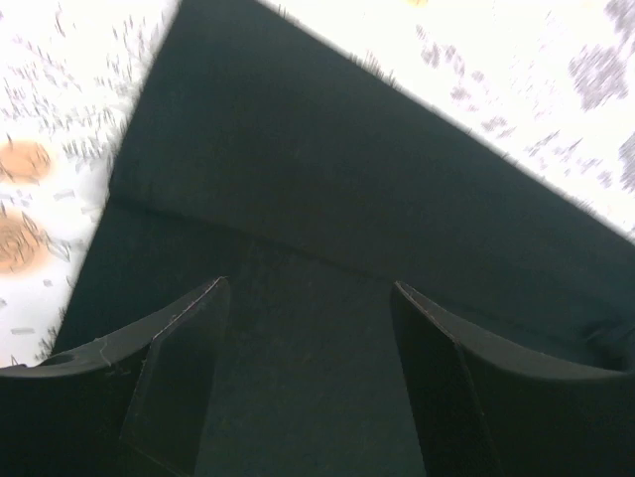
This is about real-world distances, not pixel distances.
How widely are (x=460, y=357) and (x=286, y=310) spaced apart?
15.9 cm

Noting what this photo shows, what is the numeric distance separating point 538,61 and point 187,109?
24.7 centimetres

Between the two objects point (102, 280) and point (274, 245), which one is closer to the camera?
point (102, 280)

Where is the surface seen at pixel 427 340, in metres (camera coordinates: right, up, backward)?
(0.032, -0.026, -0.104)

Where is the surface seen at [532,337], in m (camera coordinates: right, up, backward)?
(0.182, -0.078, -0.315)

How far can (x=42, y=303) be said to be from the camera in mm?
187

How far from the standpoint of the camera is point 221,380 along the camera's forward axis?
8.78 inches

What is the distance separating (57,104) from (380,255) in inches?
7.55

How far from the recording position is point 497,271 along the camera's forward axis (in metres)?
0.29

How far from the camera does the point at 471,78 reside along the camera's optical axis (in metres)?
0.26

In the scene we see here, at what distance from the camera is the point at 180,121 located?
196 mm

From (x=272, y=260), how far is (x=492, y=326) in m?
0.18

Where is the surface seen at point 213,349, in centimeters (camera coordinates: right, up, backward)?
(-3.2, -3.6, -13.0)

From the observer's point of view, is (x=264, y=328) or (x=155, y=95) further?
(x=264, y=328)

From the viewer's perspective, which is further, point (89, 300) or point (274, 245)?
point (274, 245)

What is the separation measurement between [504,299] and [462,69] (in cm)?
17.0

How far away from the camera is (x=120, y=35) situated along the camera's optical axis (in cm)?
18.3

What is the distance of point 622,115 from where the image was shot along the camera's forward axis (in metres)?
0.32

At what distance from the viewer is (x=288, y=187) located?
0.22m

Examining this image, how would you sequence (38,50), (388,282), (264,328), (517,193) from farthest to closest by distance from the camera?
(517,193) > (388,282) > (264,328) > (38,50)

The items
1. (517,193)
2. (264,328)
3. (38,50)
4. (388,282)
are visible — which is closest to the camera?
(38,50)

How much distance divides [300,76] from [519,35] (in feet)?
0.55

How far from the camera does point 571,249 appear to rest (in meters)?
0.31
